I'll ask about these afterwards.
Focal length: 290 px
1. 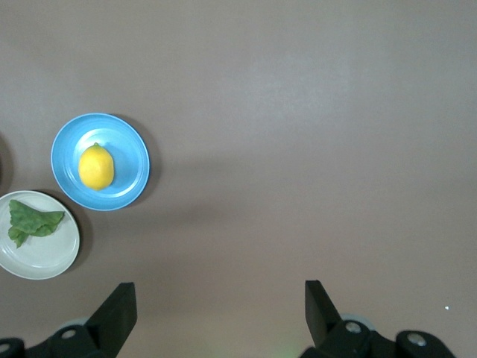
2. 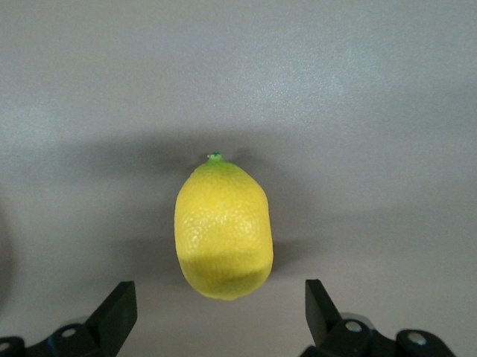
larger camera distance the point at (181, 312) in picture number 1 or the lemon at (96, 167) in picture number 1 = the point at (181, 312) in picture number 1
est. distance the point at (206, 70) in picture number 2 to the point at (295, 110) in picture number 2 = 6 cm
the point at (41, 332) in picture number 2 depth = 23 cm
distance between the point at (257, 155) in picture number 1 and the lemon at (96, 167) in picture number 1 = 31 cm
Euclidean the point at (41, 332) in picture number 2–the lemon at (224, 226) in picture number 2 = 20 cm
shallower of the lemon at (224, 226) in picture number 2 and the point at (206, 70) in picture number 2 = the lemon at (224, 226) in picture number 2
